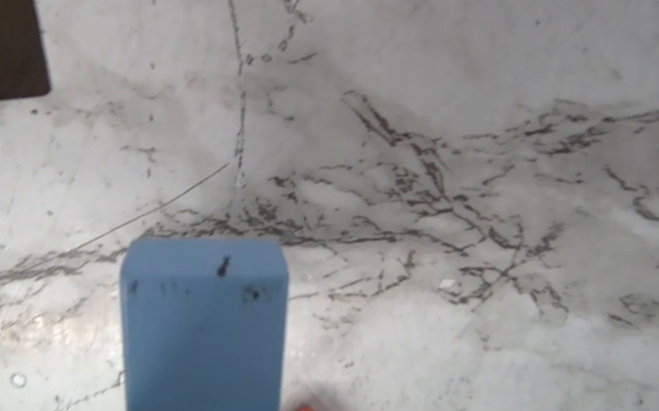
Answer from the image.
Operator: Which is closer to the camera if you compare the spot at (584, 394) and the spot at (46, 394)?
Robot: The spot at (46, 394).
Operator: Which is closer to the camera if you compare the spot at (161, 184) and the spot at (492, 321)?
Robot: The spot at (161, 184).
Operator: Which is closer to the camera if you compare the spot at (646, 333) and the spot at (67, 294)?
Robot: The spot at (67, 294).
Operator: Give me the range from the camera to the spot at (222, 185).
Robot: 0.123 metres.
